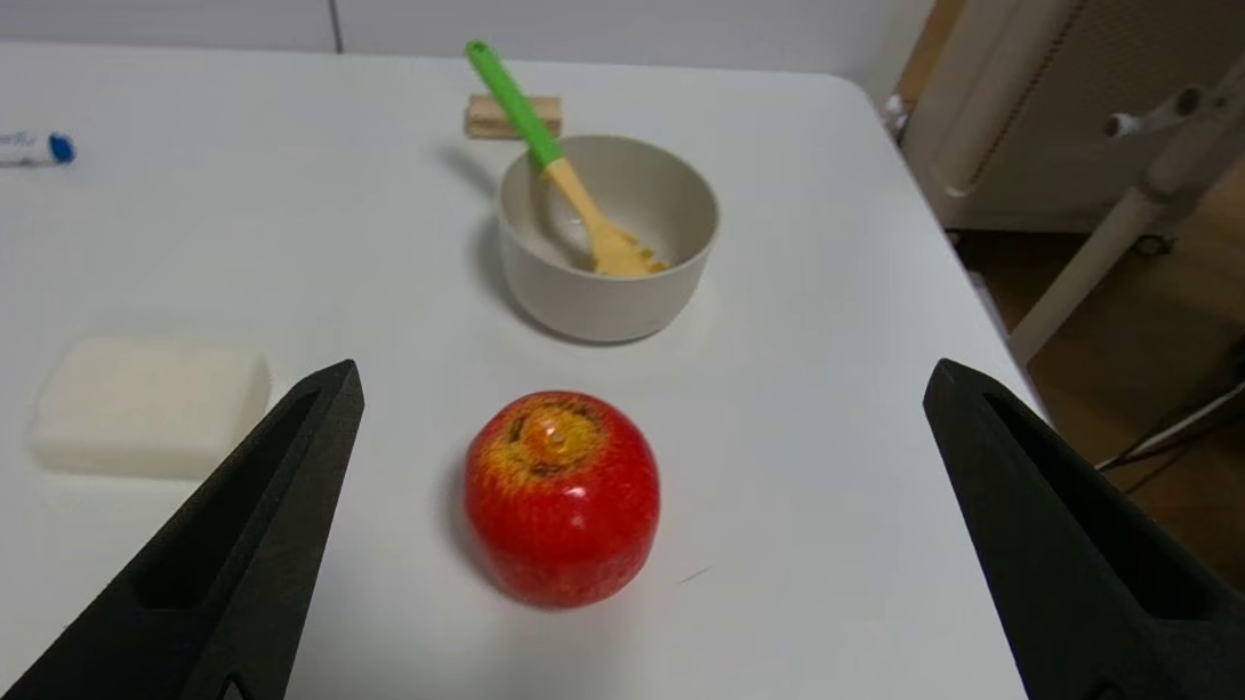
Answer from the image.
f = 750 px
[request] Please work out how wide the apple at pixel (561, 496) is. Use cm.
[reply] 7.2 cm
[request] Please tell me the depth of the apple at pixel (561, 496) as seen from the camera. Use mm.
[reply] 256 mm
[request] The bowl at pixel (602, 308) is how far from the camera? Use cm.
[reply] 36.1 cm
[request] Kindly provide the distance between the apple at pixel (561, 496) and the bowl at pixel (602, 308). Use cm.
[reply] 13.4 cm
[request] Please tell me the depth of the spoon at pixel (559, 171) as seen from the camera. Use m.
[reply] 0.392 m
